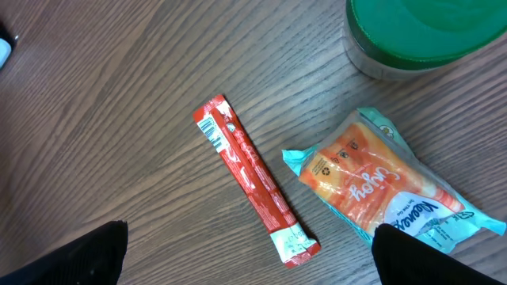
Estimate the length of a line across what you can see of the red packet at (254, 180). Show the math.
True span ≈ 15.7 cm
Edge pixels: (205, 104), (306, 261)
Apparent span = √((306 − 205)² + (261 − 104)²) = 187 px
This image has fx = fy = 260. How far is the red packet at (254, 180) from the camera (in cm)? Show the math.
Distance from the camera = focal length × true span / apparent span = 260 × 15.7 / 187 = 21.8 cm
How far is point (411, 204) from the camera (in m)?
0.145
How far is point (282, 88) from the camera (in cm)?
20.8
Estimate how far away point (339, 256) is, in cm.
21.2
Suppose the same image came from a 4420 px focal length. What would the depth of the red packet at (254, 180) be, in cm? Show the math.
Distance from the camera = focal length × true span / apparent span = 4420 × 15.7 / 187 = 371.1 cm
